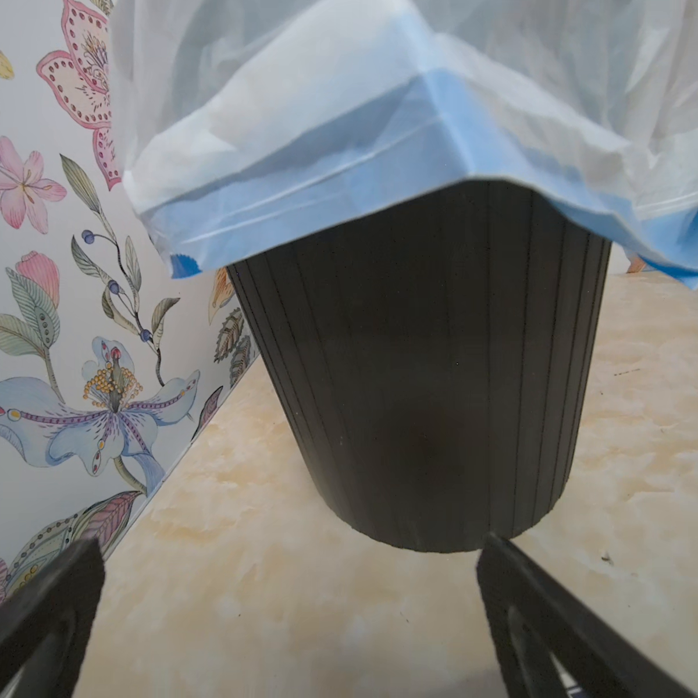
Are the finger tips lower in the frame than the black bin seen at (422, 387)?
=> yes
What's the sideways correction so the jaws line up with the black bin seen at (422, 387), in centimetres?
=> right: 5.5 centimetres
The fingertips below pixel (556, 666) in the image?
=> no
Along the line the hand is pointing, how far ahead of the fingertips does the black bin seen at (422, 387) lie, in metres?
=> 0.078 metres
